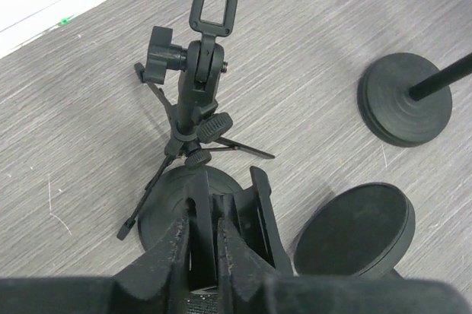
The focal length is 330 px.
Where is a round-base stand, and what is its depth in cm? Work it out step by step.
Position in the image: (407, 122)
Edge pixels: (380, 58), (427, 141)
Apparent size = √((427 − 380)² + (141 − 58)²) = 95 px
Physical size ≈ 10.5 cm
Distance from the camera = focal length × physical size ÷ apparent size = 330 × 10.5 ÷ 95 = 36.5 cm
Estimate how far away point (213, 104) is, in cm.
17.8
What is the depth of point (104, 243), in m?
0.315
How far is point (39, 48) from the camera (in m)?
0.331
